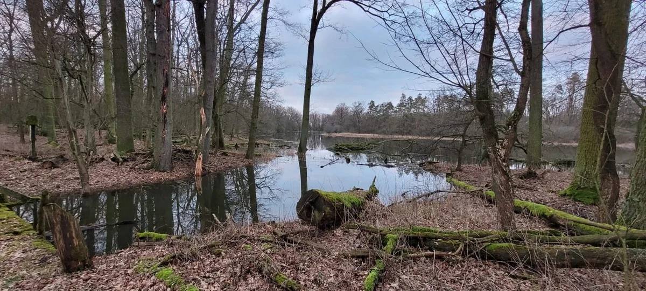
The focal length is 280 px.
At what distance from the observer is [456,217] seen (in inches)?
186

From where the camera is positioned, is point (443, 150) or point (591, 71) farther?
point (443, 150)

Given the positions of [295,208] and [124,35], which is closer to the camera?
[295,208]

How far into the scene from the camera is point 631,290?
7.07 feet

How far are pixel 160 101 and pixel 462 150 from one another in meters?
12.2

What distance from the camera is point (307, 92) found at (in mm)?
15602

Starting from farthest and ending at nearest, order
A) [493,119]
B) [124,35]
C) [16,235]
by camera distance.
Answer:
1. [124,35]
2. [16,235]
3. [493,119]

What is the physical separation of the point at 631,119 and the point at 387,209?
12612mm

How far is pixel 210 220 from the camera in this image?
630 cm

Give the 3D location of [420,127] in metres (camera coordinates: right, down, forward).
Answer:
(5.08, -0.94, 14.30)

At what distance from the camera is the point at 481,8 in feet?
11.8

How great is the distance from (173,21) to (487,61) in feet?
46.0

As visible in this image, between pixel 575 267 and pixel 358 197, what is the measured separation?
3.39 m

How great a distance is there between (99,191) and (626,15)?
499 inches

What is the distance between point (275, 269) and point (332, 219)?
5.97 ft

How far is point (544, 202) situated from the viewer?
5.97 meters

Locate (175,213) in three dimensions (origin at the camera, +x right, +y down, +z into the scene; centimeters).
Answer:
(-363, 166, 678)

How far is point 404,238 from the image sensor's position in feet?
11.1

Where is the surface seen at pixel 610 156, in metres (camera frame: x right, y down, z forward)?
(3.83, 0.14, 3.66)

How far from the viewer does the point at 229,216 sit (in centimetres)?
460

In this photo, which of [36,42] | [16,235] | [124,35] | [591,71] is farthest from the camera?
[124,35]

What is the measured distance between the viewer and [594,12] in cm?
353
